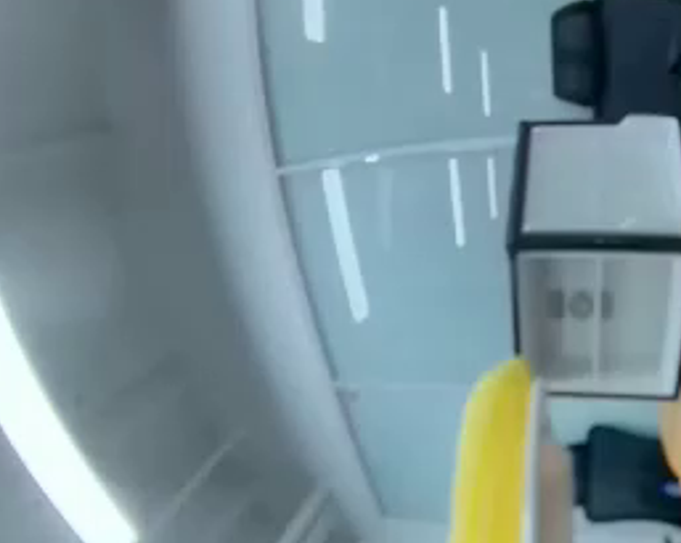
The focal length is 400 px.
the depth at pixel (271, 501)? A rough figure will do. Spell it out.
Two hundred ninety-six centimetres

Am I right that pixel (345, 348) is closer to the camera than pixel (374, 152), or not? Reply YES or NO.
NO

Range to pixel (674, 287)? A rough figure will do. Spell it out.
Seventy-five centimetres

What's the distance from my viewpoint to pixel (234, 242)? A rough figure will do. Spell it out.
Two hundred twenty-six centimetres

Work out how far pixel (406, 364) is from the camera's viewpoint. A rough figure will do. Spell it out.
One hundred ninety-one centimetres

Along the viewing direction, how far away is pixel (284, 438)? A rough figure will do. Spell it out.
Two hundred fifty-nine centimetres

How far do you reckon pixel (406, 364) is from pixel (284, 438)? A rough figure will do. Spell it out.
One hundred fifteen centimetres

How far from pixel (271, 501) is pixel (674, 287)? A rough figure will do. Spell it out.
Three hundred fourteen centimetres

